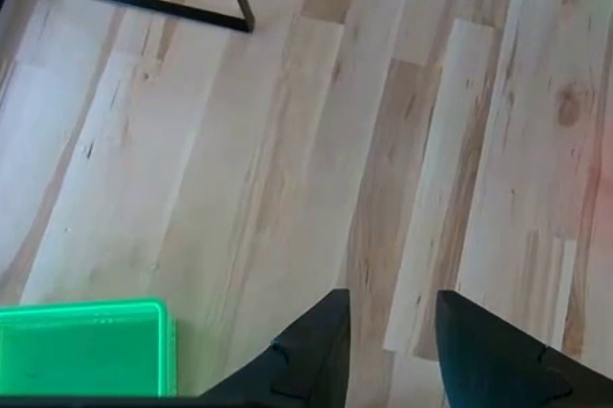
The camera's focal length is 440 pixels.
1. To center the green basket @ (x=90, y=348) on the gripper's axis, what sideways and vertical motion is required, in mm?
205 left, then 129 down
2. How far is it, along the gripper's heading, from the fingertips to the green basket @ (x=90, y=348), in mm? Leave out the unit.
170
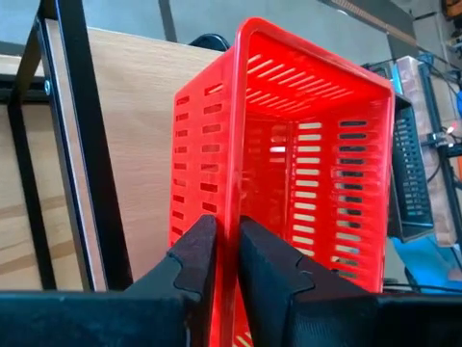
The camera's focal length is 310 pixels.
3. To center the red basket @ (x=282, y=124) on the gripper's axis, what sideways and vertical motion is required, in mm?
39 right, then 20 up
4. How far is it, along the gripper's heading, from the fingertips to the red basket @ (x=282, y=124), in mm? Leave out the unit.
94
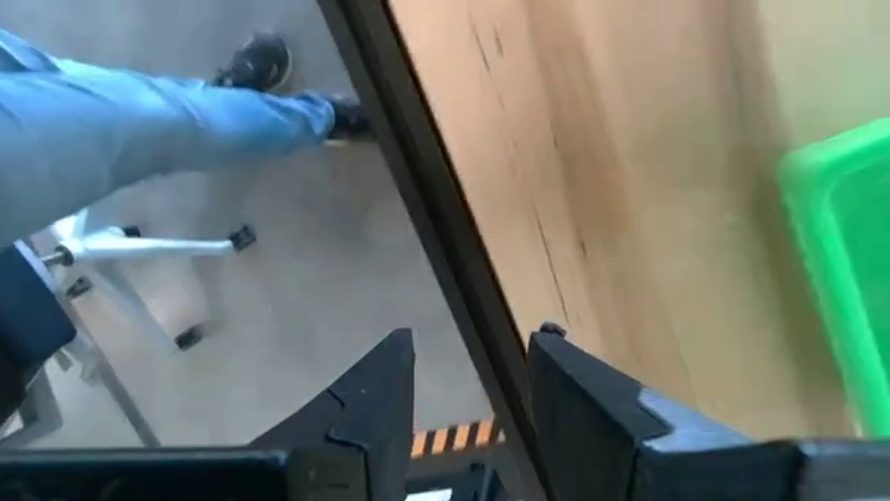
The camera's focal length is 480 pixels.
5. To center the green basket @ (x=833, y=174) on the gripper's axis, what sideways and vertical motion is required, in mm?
103 right, then 33 up
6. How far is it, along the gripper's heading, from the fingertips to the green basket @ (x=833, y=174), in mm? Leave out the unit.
37
